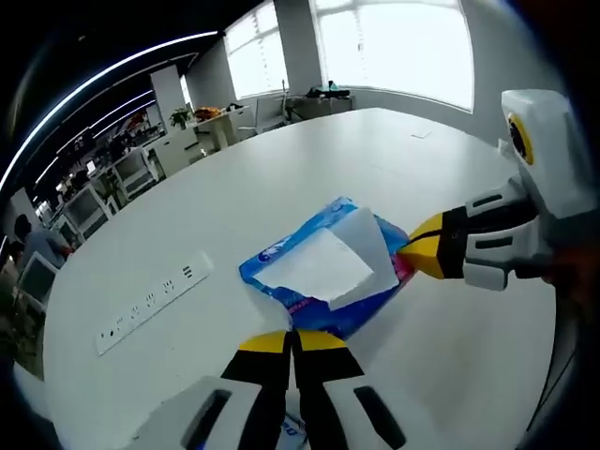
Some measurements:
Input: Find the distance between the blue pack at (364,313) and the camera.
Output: The camera is 12.5 centimeters from the blue pack at (364,313).
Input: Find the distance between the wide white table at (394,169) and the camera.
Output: The camera is 44.5 centimeters from the wide white table at (394,169).
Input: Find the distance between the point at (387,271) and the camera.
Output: The camera is 13.1 centimeters from the point at (387,271).
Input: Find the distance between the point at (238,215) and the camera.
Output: The camera is 37.5 centimeters from the point at (238,215).
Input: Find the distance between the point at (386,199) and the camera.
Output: The camera is 35.7 centimeters from the point at (386,199).
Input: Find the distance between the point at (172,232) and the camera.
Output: The camera is 36.8 centimeters from the point at (172,232).
